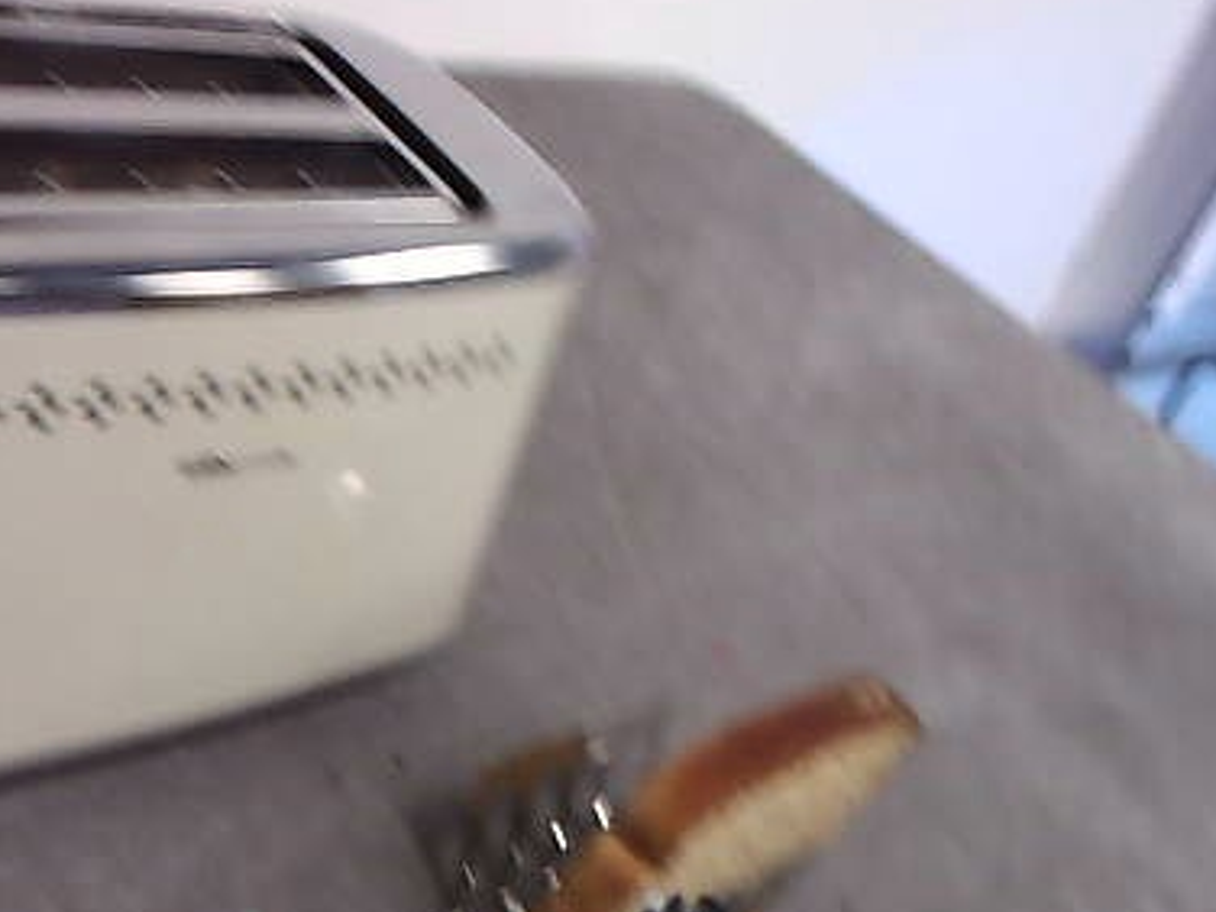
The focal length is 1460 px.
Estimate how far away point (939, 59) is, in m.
1.365
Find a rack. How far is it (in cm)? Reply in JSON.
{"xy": [515, 861], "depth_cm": 48.2}
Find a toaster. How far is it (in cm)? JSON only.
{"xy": [82, 493], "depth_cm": 36.3}
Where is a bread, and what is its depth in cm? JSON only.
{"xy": [742, 813], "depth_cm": 35.2}
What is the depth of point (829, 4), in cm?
121.3
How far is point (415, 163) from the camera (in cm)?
42.6
